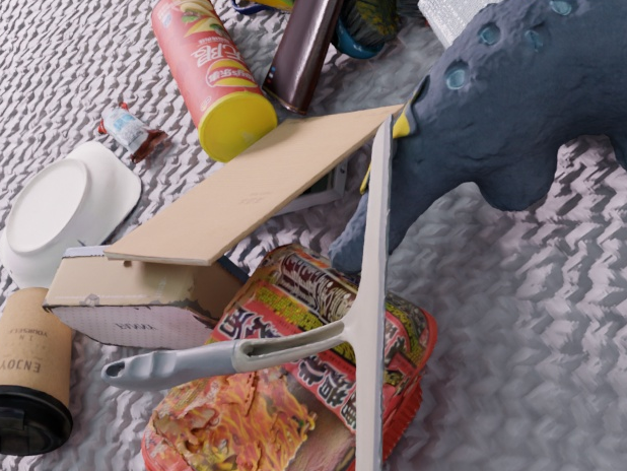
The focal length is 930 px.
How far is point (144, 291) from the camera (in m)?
0.71
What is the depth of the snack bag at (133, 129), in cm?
94.8
